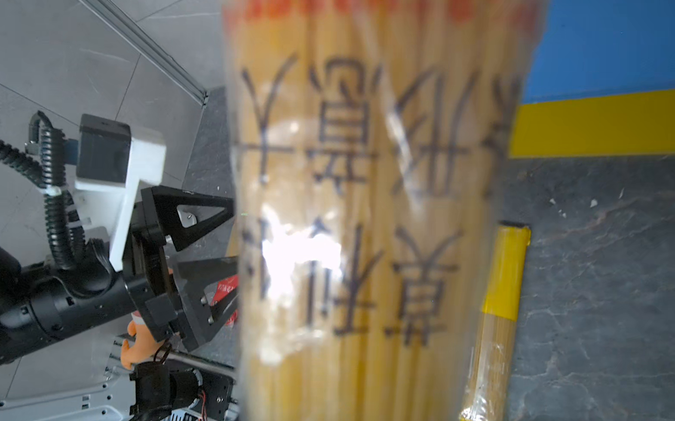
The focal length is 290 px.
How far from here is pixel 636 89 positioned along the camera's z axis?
1.049 ft

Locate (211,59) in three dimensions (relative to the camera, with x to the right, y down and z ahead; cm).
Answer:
(-37.1, -41.3, 85.6)

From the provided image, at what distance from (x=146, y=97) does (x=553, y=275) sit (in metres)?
1.03

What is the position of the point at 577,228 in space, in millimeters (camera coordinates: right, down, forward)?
(341, 24, 414)

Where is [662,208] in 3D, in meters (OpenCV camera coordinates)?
(0.425, -0.002, 0.384)

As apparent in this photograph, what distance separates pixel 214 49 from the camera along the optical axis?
821 mm

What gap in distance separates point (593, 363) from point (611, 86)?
0.31 metres

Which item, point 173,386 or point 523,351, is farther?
point 173,386

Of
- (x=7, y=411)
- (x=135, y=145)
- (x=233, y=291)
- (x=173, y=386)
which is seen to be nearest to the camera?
(x=135, y=145)

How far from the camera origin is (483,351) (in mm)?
384

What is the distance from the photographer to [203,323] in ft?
0.68

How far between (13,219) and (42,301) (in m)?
0.62

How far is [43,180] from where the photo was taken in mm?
164

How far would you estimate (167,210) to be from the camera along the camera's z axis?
27.6cm

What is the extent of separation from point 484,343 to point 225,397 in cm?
47.6

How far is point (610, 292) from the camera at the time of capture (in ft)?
1.24

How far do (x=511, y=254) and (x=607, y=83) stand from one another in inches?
8.51

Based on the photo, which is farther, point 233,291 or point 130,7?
point 130,7

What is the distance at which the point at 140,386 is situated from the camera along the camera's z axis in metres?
0.47

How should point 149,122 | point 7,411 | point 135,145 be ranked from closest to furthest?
point 135,145 < point 7,411 < point 149,122

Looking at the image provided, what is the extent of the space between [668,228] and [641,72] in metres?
0.20

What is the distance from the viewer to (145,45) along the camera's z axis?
0.82m

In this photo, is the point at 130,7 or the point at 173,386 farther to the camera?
the point at 130,7
